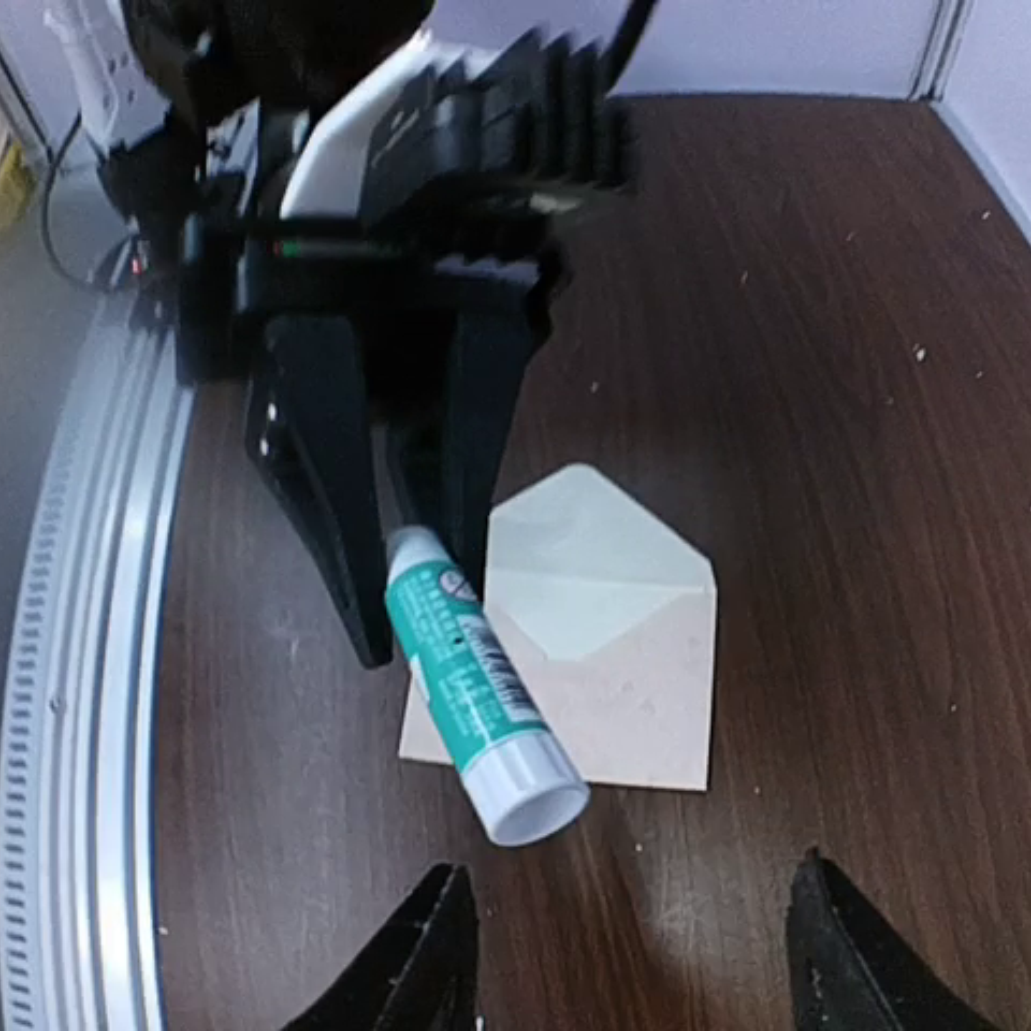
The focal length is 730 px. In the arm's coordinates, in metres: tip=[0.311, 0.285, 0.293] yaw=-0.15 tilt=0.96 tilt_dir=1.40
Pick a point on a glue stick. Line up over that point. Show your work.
Glue stick: pixel (527, 789)
Going straight down, the gripper lands at: (617, 905)
Error right in the image ≈ -0.017 m
Error up in the image ≈ 0.019 m
Image right, in the arm's axes = (cos(yaw), sin(yaw)) = (cos(-0.15), sin(-0.15)) = (0.989, -0.149)
Image up, in the arm's axes = (-sin(yaw), cos(yaw)) = (0.149, 0.989)
Move = error right · image right + error up · image up = -0.017 · (0.989, -0.149) + 0.019 · (0.149, 0.989) = (-0.014, 0.021) m
Target = tip + move = (0.311, 0.285) + (-0.014, 0.021) = (0.297, 0.306) m
Length of the move = √((-0.014)² + 0.021²) = 0.025 m
Lined up to begin with (within 0.02 m)? 0.025 ≥ 0.02, so no
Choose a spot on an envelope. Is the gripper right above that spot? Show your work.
Envelope: pixel (598, 596)
Going straight down, the gripper lands at: (617, 905)
Error right in the image ≈ -0.010 m
Error up in the image ≈ 0.166 m
Image right, in the arm's axes = (cos(yaw), sin(yaw)) = (cos(-0.15), sin(-0.15)) = (0.989, -0.149)
Image up, in the arm's axes = (-sin(yaw), cos(yaw)) = (0.149, 0.989)
Move = error right · image right + error up · image up = -0.010 · (0.989, -0.149) + 0.166 · (0.149, 0.989) = (0.015, 0.166) m
Target = tip + move = (0.311, 0.285) + (0.015, 0.166) = (0.326, 0.451) m
Length of the move = √(0.015² + 0.166²) = 0.167 m
Lined up (within 0.02 m)? 0.167 ≥ 0.02, so no
